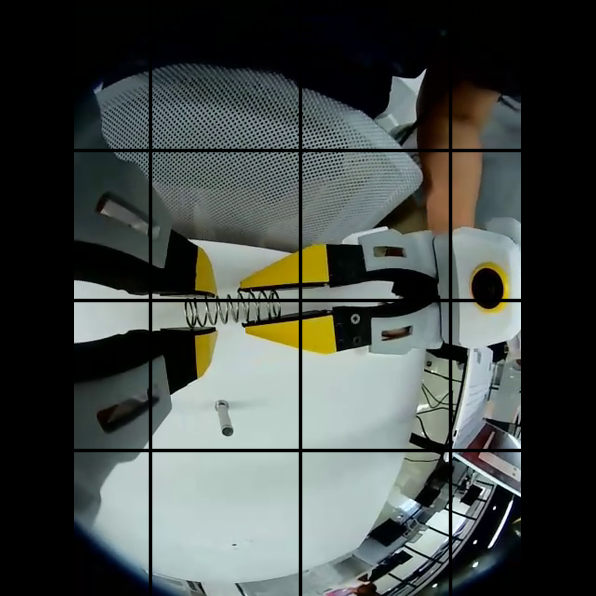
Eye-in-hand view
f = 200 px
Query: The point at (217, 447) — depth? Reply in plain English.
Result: I'd say 7.4 in.
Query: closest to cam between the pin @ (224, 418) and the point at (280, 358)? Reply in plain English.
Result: The pin @ (224, 418).
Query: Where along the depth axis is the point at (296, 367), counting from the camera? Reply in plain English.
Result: 9.7 in.
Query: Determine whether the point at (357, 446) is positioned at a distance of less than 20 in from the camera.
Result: yes
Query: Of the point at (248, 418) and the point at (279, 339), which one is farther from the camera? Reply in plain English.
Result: The point at (248, 418), it's more distant.
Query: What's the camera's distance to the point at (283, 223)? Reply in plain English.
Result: Looks like 9.4 in.
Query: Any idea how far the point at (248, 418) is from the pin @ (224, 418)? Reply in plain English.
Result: Estimated: 2.4 in.
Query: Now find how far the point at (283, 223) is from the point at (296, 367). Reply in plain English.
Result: Approximately 7.3 in.
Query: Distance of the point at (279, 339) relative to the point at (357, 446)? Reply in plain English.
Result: It comes to 13.3 in.
